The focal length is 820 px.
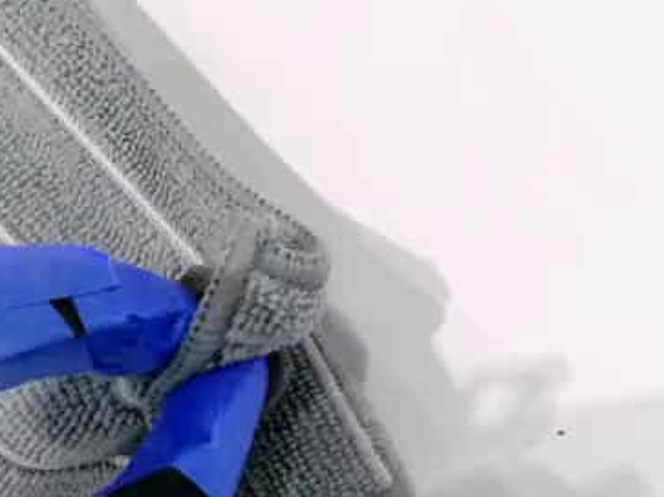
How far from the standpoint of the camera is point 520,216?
5.61 inches

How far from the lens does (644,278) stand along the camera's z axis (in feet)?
0.45

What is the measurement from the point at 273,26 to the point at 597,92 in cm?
5.8

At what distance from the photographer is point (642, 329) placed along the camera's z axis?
139mm

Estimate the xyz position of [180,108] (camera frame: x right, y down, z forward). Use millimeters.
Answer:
(-30, -28, 164)

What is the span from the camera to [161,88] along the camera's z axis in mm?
165

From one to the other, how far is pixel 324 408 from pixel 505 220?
48 mm

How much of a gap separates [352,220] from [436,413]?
0.133 feet

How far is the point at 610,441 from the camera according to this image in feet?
0.48

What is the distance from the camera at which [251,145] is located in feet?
0.52

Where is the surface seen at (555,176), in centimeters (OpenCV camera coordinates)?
(3.7, -1.2, 13.8)

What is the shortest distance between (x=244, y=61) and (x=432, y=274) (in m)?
0.05

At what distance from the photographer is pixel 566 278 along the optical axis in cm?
14.2

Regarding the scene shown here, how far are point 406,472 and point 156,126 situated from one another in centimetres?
8.4

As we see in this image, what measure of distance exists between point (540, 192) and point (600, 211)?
1.0 cm

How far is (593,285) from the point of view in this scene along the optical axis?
0.14 metres

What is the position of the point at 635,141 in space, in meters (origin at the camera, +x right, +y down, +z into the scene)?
(0.048, -0.017, 0.132)

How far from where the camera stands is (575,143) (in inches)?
5.33
